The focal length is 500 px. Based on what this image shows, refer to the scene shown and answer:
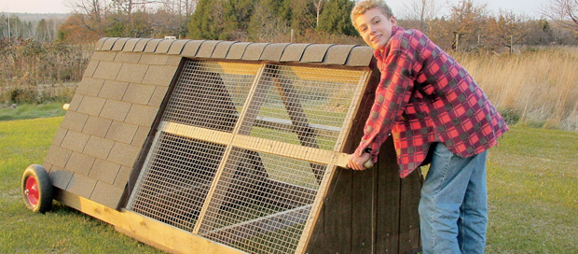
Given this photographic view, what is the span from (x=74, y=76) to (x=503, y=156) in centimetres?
1214

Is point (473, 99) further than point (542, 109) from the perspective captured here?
No

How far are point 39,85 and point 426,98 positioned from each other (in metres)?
13.5

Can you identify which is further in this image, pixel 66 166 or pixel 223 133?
pixel 66 166

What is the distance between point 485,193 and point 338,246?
0.88m

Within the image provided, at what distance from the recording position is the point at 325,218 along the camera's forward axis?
2799 millimetres

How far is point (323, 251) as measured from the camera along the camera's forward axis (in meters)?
2.82

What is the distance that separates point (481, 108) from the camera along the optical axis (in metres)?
2.52

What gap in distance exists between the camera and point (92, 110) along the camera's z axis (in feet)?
14.5

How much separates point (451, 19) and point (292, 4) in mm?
7754

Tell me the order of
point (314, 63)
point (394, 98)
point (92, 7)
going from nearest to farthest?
point (394, 98)
point (314, 63)
point (92, 7)

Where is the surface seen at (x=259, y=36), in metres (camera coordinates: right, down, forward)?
(-1.04, -3.18, 17.56)

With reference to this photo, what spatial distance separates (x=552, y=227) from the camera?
166 inches

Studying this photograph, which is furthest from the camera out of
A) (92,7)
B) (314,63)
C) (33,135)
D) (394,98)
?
(92,7)

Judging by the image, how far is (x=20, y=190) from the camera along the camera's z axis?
4.80m

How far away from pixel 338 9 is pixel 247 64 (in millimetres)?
17373

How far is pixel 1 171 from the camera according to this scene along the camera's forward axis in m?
5.89

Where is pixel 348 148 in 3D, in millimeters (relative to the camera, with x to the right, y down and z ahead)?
(334, 118, 2805)

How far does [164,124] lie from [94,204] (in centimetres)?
92

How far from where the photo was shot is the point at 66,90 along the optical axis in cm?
1333

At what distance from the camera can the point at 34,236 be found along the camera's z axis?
12.8 feet

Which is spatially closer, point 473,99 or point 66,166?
point 473,99

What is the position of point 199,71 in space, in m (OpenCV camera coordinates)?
(-0.71, -0.44, 3.92)
